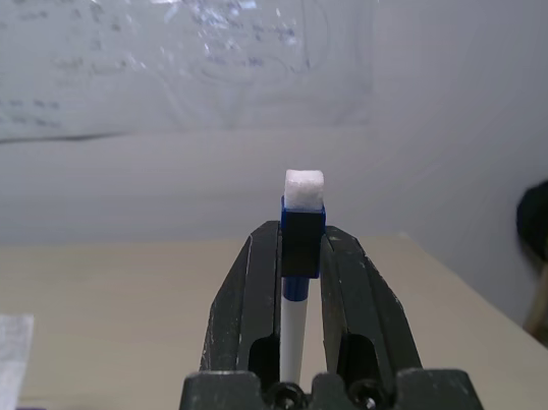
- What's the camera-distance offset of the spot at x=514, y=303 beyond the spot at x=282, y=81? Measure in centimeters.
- ~20 cm
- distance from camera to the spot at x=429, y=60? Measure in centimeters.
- ~136 cm
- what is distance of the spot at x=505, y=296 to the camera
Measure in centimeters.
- ~156 cm
